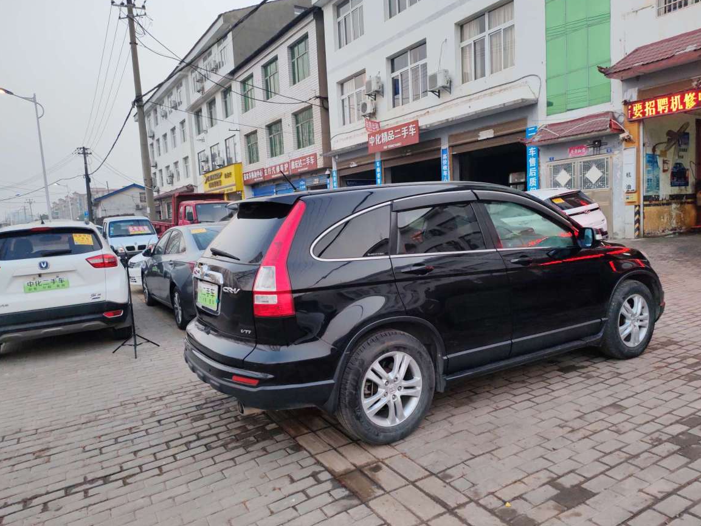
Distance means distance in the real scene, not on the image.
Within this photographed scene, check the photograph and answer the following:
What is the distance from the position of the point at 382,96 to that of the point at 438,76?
3830mm

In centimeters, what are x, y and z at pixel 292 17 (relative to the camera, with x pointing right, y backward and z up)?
(-396, -3290, 1665)

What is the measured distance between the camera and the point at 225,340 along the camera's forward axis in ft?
11.0

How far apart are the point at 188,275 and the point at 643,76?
449 inches

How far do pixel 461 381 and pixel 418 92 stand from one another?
645 inches

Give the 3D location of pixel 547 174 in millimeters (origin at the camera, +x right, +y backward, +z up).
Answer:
(5730, -14032, 2562)

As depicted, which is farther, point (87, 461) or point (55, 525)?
point (87, 461)

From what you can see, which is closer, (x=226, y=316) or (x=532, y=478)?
(x=532, y=478)

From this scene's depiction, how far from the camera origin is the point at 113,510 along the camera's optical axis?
271 centimetres

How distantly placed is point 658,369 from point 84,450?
4775 millimetres

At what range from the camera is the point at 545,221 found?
4145 mm

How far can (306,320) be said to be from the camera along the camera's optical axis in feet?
9.89

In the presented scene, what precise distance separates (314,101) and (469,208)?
852 inches

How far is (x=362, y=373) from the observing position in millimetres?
3110

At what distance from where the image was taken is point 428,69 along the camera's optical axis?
56.5 ft

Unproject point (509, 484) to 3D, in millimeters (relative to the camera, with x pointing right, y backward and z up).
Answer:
(901, -2722, -1252)

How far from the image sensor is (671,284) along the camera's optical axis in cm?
802

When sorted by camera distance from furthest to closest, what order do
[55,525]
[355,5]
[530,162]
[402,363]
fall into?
[355,5], [530,162], [402,363], [55,525]

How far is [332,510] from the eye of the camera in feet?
8.51

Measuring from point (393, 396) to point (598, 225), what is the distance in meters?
8.80

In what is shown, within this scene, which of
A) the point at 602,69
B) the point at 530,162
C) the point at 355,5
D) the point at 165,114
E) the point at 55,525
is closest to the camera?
the point at 55,525

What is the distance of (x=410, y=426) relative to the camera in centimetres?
332

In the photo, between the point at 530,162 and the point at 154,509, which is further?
the point at 530,162
